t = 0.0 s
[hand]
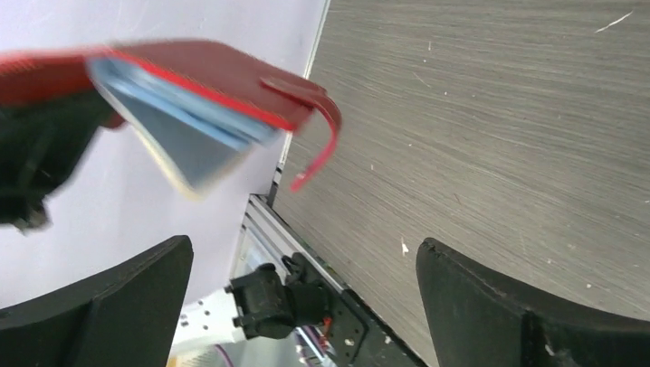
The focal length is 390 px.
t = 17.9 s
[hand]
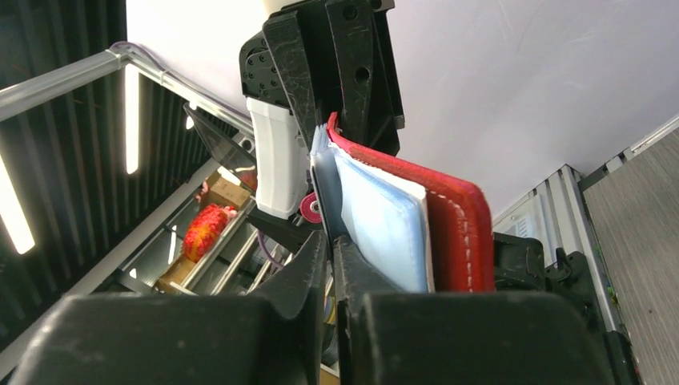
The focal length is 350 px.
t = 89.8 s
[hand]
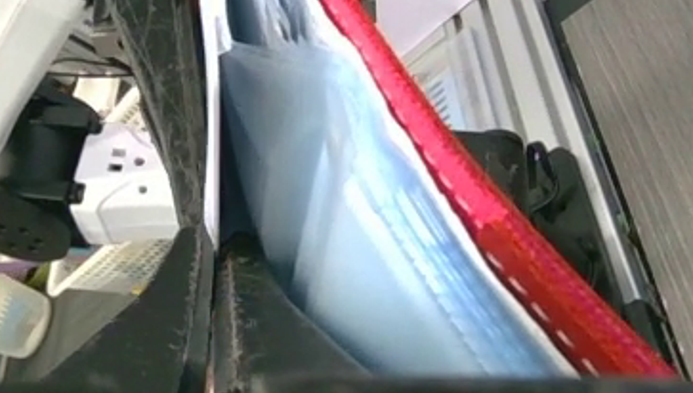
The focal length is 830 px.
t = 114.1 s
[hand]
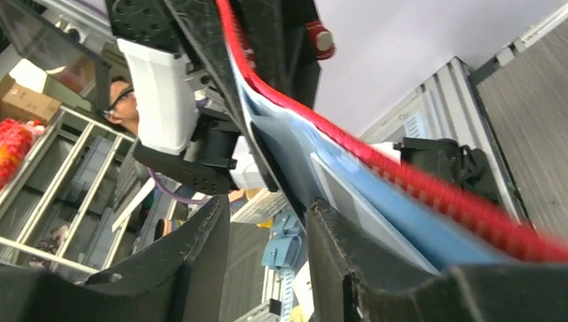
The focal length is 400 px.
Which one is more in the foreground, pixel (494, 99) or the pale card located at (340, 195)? The pale card located at (340, 195).
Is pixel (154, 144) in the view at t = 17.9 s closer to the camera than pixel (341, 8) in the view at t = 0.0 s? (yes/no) No.
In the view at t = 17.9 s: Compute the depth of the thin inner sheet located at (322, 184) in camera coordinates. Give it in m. 0.137 meters.
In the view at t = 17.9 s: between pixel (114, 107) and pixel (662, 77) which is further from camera Pixel (114, 107).
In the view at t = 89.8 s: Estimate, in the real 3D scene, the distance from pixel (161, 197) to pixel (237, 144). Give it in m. 0.342 meters.
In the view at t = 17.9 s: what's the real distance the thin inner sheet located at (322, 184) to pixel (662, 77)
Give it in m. 0.639 meters.
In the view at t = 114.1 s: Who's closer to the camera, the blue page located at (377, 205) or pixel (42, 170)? The blue page located at (377, 205).
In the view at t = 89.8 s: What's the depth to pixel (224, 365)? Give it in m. 0.088 meters.
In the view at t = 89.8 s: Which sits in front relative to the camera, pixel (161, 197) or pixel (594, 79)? Pixel (161, 197).
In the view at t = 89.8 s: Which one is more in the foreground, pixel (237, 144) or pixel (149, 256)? Pixel (237, 144).
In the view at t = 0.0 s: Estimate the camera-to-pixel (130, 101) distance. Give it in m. 0.145 meters.
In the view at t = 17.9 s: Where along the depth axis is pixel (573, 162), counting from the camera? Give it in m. 0.635 meters.
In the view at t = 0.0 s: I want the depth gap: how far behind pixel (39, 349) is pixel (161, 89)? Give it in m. 0.080 meters.
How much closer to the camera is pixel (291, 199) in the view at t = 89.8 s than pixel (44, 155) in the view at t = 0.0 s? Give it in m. 0.086 meters.
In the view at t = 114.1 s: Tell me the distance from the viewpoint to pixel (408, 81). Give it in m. 0.743 meters.
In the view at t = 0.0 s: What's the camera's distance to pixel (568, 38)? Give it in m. 0.354 meters.
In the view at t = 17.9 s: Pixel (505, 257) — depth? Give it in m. 0.418 meters.
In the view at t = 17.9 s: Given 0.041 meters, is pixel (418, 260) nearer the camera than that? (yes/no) No.
